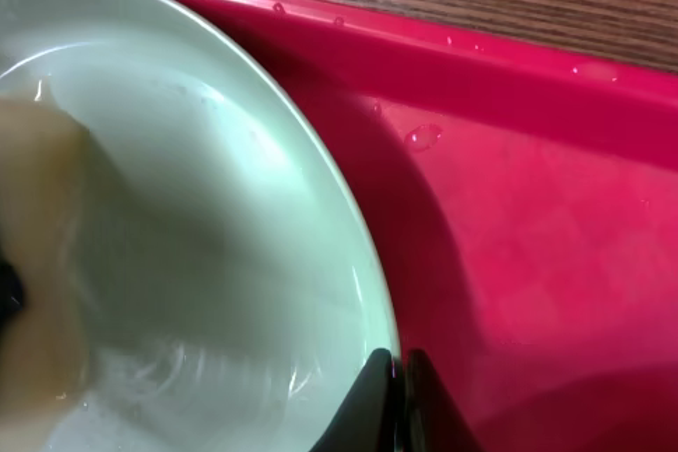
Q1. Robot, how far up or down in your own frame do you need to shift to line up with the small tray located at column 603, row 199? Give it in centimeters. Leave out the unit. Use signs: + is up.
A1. +3.2

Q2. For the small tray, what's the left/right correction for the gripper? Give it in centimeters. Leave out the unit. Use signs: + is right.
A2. +4.4

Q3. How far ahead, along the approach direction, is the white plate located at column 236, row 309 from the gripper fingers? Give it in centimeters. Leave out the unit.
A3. 2.4

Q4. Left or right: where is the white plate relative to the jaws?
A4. left

